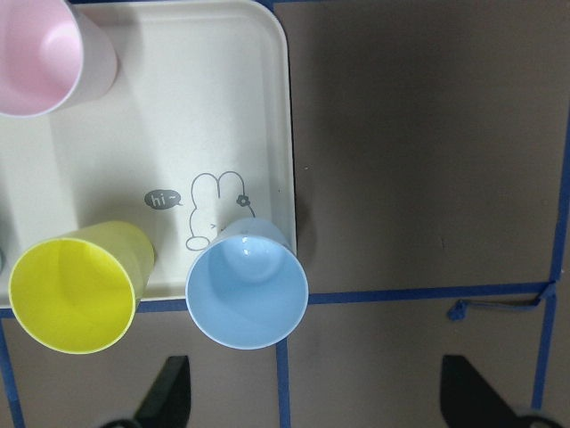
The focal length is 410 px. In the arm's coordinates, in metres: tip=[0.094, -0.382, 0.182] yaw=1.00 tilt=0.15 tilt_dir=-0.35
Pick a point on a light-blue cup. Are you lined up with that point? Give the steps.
Light-blue cup: at (246, 283)
Spot straight below the gripper: (301, 269)
Offset right in the image ≈ -0.039 m
Offset up in the image ≈ -0.035 m
Image right, in the arm's axes = (cos(yaw), sin(yaw)) = (cos(1.00), sin(1.00)) = (0.540, 0.841)
Image up, in the arm's axes = (-sin(yaw), cos(yaw)) = (-0.841, 0.540)
Move = offset right × image right + offset up × image up = -0.039 × (0.540, 0.841) + (-0.035) × (-0.841, 0.540) = (0.008, -0.052) m
Goal = tip + move = (0.094, -0.382) + (0.008, -0.052) = (0.102, -0.434) m
Distance to move = √(0.008² + (-0.052)²) = 0.053 m
Lined up (within 0.02 m)? 0.053 ≥ 0.02, so no
